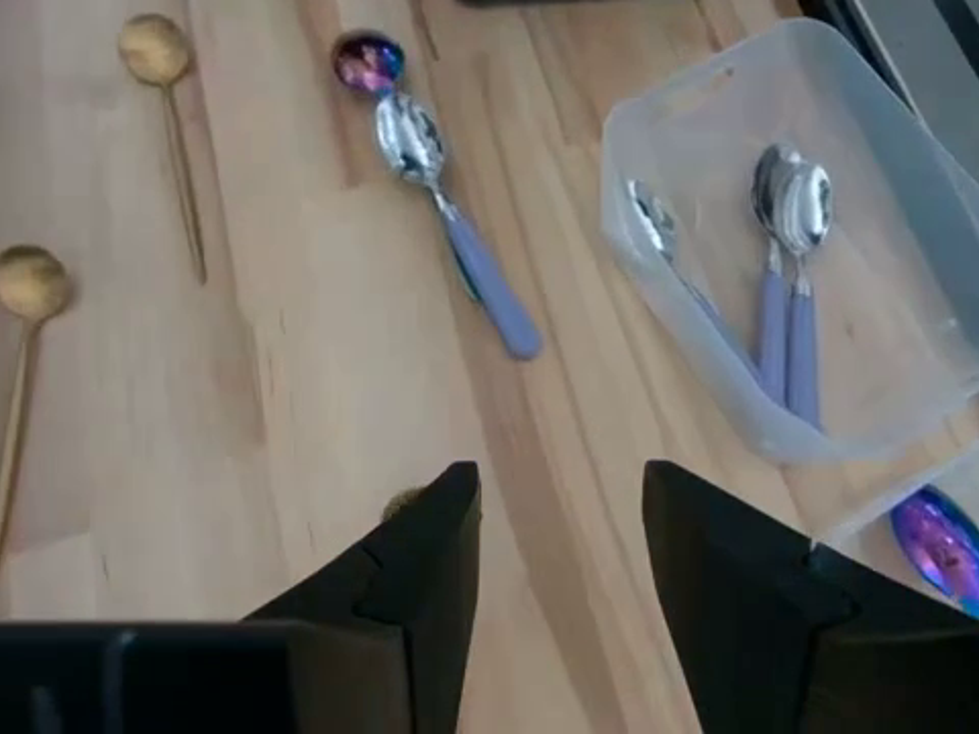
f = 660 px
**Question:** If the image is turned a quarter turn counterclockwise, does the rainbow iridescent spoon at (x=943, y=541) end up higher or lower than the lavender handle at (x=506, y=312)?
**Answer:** higher

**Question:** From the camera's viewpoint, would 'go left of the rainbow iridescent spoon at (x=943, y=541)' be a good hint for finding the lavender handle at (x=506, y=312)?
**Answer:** yes

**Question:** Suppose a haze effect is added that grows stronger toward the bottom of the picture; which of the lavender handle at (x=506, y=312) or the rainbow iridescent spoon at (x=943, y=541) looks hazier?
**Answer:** the rainbow iridescent spoon

